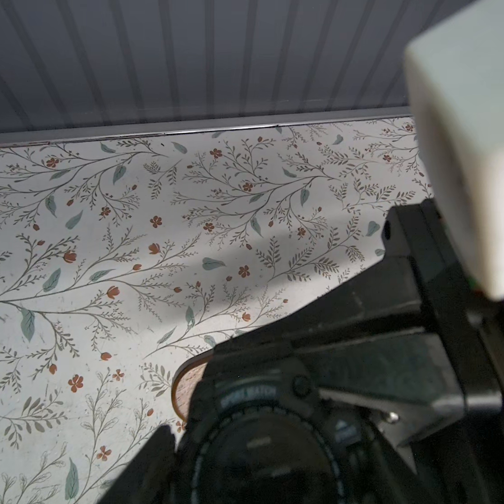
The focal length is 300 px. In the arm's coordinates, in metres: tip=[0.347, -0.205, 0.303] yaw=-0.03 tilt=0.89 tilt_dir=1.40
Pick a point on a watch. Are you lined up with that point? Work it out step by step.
Watch: pixel (263, 465)
Where the gripper would land if lowered straight down: (259, 438)
Gap right in the picture ≈ -0.004 m
Gap up in the picture ≈ -0.003 m
Picture right, in the arm's axes = (cos(yaw), sin(yaw)) = (cos(-0.03), sin(-0.03)) = (1.000, -0.030)
Picture up, in the arm's axes = (-sin(yaw), cos(yaw)) = (0.030, 1.000)
Move = gap right * picture right + gap up * picture up = -0.004 * (1.000, -0.030) + (-0.003) * (0.030, 1.000) = (-0.004, -0.003) m
Target = tip + move = (0.347, -0.205) + (-0.004, -0.003) = (0.343, -0.208) m
Length of the move = sqrt((-0.004)^2 + (-0.003)^2) = 0.005 m
Lined up (within 0.02 m)? 0.005 < 0.02, so yes
